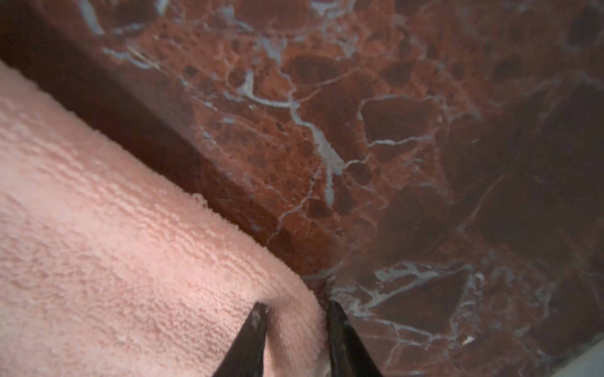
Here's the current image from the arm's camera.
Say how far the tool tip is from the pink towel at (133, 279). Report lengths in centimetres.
6.5 cm

